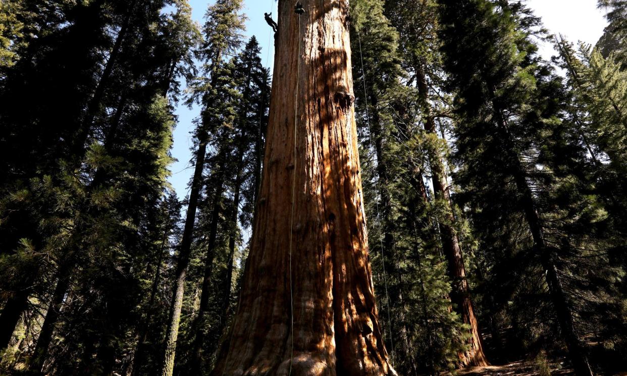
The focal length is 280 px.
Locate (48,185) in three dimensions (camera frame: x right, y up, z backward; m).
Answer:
(-5.15, 0.05, -5.46)

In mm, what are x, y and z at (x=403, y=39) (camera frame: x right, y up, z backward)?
(4072, 6744, -12742)

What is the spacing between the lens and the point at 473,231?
693 centimetres

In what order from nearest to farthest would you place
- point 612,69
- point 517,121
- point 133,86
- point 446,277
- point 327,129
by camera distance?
1. point 327,129
2. point 517,121
3. point 446,277
4. point 133,86
5. point 612,69

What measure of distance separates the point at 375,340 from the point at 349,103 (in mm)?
2322

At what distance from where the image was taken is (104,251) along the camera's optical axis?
5.51 m

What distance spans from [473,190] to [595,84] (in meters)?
18.8

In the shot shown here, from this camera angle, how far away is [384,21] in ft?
33.9

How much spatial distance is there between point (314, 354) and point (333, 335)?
0.72ft

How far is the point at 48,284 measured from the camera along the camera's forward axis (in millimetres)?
5605

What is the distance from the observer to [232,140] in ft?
45.6

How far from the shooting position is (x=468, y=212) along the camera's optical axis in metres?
7.39

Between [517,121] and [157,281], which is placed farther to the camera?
[157,281]

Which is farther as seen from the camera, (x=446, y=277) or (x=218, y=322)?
(x=218, y=322)

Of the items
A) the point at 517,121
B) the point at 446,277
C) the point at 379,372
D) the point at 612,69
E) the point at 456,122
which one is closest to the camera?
the point at 379,372

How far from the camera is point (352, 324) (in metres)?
2.22

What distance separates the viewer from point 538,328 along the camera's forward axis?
5.71 metres

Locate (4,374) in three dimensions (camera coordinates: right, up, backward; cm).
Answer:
(-509, -306, -461)

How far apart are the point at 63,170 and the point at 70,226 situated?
1311 millimetres

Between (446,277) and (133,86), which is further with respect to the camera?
(133,86)

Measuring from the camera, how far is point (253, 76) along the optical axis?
17.4 m

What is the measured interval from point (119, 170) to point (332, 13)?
5772mm

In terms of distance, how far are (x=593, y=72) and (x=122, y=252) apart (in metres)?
28.2
